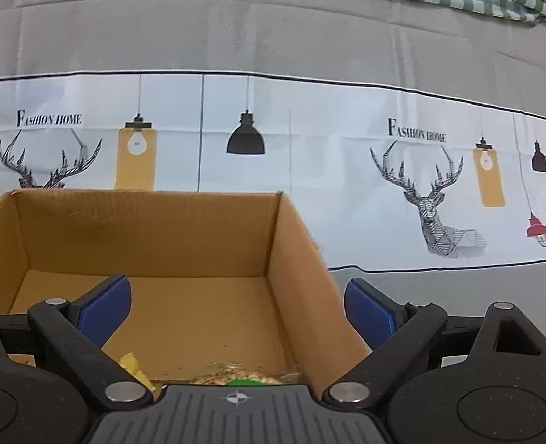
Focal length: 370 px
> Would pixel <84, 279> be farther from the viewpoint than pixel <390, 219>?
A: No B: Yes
A
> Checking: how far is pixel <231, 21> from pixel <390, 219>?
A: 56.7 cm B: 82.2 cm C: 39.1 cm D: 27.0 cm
C
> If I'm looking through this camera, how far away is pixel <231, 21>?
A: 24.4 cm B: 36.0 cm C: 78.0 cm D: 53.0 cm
D
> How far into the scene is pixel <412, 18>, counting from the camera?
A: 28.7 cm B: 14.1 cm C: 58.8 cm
C
